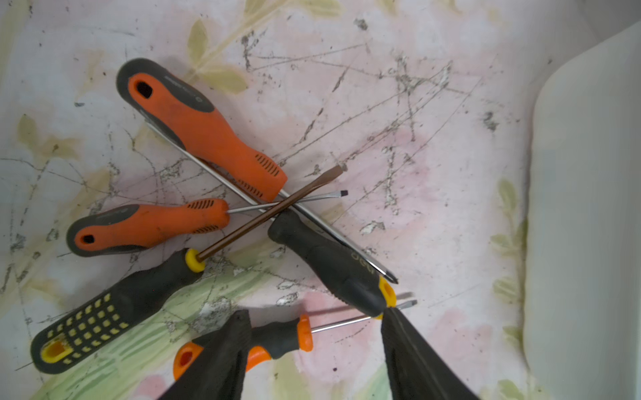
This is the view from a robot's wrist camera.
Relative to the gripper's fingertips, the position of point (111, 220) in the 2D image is higher.
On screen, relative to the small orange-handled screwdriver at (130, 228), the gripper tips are lower.
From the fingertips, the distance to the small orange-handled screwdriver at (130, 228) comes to 0.109m.
